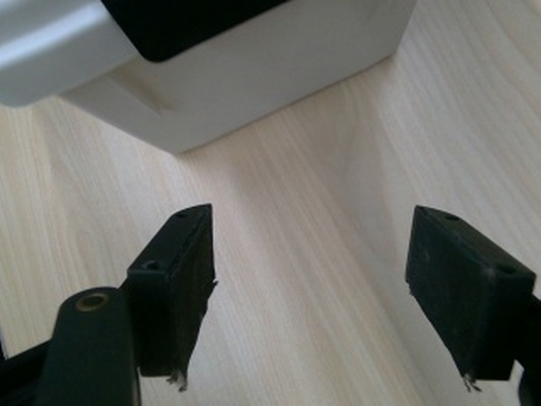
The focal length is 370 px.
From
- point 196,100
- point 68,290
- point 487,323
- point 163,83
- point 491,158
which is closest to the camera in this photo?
point 487,323

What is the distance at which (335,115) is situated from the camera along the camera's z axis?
0.217m

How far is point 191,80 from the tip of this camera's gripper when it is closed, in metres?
0.079

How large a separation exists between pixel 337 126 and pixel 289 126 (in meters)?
0.028

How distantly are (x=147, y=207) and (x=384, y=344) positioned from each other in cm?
15.9

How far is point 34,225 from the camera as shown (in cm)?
23.8

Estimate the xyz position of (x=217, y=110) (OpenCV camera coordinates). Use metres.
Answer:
(-0.027, -0.046, 0.185)

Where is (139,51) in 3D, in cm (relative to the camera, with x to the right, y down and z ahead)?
(-3.5, -4.0, 9.8)

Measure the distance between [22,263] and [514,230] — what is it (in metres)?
0.295

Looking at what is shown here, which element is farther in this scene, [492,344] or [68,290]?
[68,290]

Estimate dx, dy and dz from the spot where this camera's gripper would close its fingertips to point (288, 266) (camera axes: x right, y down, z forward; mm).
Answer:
(0, 30, 100)

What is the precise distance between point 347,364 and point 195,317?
5.76 inches

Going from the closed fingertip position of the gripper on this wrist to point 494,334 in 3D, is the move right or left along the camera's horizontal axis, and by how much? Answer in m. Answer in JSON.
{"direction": "right", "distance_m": 0.033}

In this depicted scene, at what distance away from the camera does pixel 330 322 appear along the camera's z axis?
8.07 inches

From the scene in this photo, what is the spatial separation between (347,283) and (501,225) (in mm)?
89

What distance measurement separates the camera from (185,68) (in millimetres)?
138

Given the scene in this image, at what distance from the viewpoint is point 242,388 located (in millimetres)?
208

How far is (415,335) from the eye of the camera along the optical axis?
19.8cm

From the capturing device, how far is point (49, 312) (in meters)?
0.229

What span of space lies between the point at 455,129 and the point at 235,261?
147 mm

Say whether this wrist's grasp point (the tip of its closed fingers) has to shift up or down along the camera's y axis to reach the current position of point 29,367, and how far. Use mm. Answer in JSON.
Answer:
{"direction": "down", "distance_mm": 21}

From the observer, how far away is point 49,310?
22.9 cm

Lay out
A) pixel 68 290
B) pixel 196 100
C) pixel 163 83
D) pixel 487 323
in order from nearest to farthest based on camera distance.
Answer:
pixel 487 323
pixel 163 83
pixel 196 100
pixel 68 290

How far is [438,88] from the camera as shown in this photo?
8.28 inches

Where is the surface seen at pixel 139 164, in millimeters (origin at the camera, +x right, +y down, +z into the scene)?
(-82, -24, 232)

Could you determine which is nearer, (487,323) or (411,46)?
(487,323)
